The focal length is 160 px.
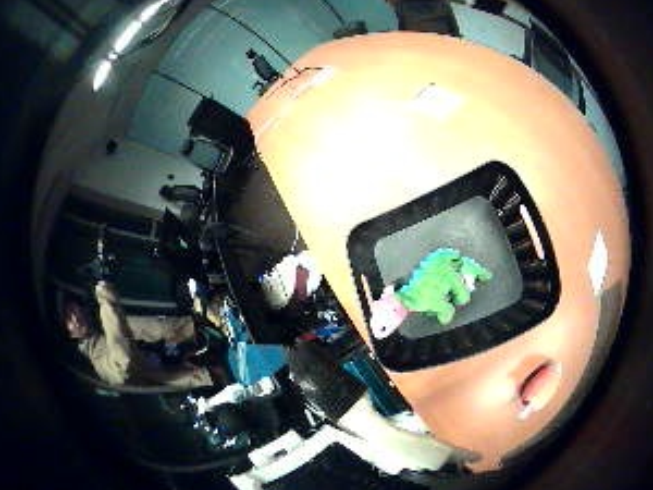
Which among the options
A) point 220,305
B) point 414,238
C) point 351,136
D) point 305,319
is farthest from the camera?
point 305,319

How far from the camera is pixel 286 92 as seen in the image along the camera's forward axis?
3.119 ft

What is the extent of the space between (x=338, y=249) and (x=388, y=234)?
159 mm

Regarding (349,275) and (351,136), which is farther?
(351,136)

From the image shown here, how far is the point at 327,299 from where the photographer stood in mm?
1051

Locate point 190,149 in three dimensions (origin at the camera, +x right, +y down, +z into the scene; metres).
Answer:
(-2.608, -1.777, 2.188)

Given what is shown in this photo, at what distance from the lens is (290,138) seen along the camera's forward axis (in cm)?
75.0

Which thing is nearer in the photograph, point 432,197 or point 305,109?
point 432,197

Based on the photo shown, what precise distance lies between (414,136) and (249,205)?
2621 millimetres

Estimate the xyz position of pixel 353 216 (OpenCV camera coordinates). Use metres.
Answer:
(0.082, -0.085, 0.479)

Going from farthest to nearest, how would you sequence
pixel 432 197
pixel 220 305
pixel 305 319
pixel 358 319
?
pixel 305 319 → pixel 220 305 → pixel 358 319 → pixel 432 197

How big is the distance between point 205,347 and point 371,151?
1.08 m

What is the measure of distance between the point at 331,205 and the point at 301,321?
0.89m

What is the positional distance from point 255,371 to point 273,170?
886mm

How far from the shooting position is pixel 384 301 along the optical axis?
0.30 m

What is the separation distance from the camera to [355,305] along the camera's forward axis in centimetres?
43.4

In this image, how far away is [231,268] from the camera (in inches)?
27.69

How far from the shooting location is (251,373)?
0.45 metres

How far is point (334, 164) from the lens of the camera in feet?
1.82

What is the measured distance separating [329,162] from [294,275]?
2.554 ft

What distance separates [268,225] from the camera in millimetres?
2085

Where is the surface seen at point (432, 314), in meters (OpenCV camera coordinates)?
(0.215, 0.146, 0.283)

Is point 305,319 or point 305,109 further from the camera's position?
point 305,319
